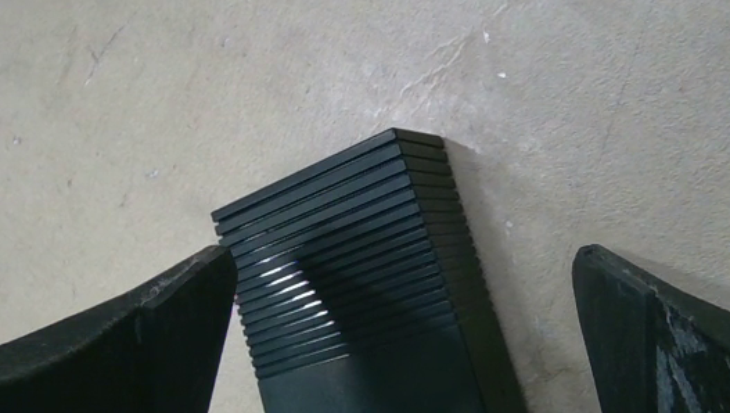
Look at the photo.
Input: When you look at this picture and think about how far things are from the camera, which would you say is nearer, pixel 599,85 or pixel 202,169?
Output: pixel 599,85
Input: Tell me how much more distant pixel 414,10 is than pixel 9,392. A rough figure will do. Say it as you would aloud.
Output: one hundred four millimetres
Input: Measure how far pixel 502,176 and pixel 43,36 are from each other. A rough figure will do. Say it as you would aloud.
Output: two hundred nineteen millimetres
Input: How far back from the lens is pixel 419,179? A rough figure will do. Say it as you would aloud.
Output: one hundred fifty millimetres
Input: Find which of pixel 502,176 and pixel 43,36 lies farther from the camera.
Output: pixel 43,36
